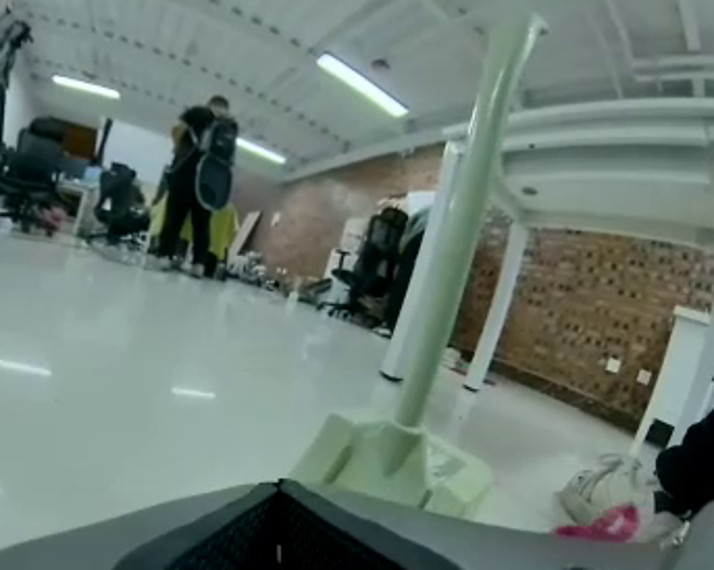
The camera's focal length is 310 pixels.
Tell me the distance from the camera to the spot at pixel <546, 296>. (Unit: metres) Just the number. 2.68
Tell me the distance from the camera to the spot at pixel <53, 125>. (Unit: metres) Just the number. 2.04
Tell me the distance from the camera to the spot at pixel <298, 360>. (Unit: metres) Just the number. 0.75
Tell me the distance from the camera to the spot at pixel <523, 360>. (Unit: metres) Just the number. 2.65
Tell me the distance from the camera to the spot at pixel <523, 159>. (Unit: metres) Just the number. 0.83
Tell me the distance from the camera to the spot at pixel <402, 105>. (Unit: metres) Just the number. 3.55
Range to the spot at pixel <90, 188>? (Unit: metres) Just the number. 3.44
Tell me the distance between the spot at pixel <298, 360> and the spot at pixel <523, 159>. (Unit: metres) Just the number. 0.79
